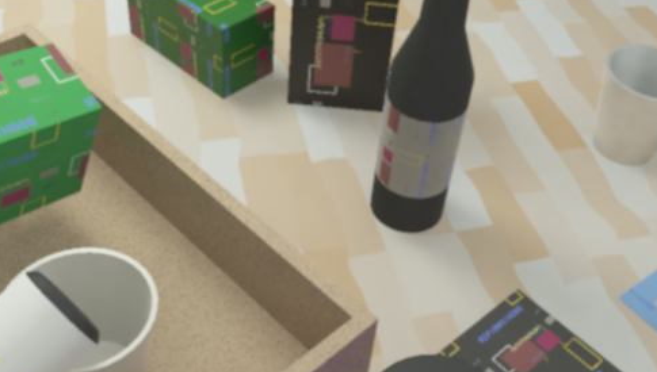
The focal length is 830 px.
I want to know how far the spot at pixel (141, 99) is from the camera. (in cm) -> 75.2 centimeters
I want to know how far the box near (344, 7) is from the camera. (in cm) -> 68.6 centimeters
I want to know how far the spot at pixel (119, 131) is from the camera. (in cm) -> 63.5 centimeters
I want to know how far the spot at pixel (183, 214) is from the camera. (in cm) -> 61.9 centimeters
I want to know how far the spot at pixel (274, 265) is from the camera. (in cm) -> 55.0 centimeters
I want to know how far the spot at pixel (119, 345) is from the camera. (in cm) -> 56.0 centimeters
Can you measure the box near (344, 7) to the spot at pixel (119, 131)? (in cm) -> 20.8 centimeters
